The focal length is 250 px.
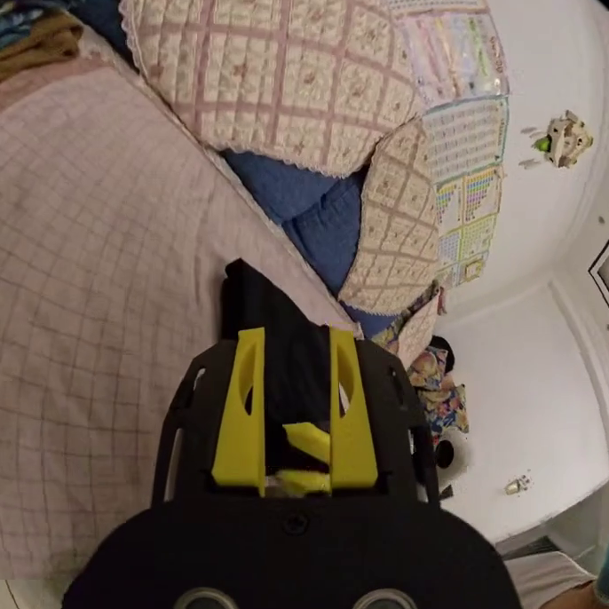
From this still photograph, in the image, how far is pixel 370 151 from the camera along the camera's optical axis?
863 millimetres

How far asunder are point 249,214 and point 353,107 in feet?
1.622

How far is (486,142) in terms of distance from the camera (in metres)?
1.272

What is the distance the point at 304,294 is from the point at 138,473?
30.40 inches

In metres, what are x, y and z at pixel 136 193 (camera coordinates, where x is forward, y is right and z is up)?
(0.299, -0.241, 0.168)

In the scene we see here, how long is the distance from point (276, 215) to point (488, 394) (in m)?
3.414

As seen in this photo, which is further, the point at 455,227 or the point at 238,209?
the point at 455,227

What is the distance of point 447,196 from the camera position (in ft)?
5.384

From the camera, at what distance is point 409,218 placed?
3.779 ft

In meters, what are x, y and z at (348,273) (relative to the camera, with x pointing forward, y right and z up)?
(1.185, 0.209, 0.147)

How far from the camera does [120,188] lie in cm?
27.0

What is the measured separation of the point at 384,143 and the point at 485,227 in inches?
68.88

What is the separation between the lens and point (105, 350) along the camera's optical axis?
0.625 ft

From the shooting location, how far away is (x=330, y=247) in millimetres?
1066

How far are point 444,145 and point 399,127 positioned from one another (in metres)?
0.753

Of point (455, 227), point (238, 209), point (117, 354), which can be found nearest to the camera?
point (117, 354)

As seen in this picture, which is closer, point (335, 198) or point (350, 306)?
point (335, 198)

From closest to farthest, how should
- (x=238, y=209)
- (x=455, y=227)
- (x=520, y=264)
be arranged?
1. (x=238, y=209)
2. (x=455, y=227)
3. (x=520, y=264)

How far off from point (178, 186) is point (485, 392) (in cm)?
372.7

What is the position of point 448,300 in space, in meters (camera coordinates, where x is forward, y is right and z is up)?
(2.962, 1.865, 0.085)

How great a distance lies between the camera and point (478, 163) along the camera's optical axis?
141.0 cm

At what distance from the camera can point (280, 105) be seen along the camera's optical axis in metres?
0.559

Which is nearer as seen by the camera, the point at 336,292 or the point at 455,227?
the point at 336,292
